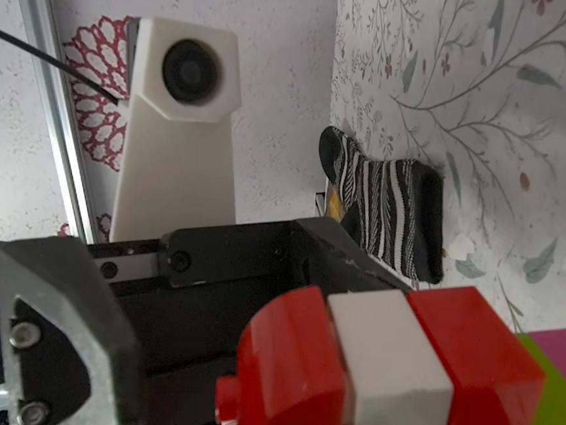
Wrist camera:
Question: Depth ordering question: the striped sock near <385, 203> in front of the spot at pixel <504, 115> relative to the camera?
[A] Yes
[B] No
Answer: [B] No

Question: Give me the range from the camera to the spot at pixel <49, 134>.
[A] 65 cm
[B] 35 cm
Answer: [A] 65 cm

Question: Depth to the spot at pixel <380, 92>, please.
[A] 38 cm
[B] 18 cm
Answer: [A] 38 cm

Question: i need the depth for the spot at pixel <418, 332>
[A] 9 cm
[B] 1 cm
[C] 5 cm
[D] 2 cm
Answer: [A] 9 cm

Question: With the spot at pixel <379, 120> as zero, what's the depth of the spot at pixel <60, 79>?
[A] 77 cm
[B] 43 cm
[C] 24 cm
[D] 14 cm
Answer: [C] 24 cm

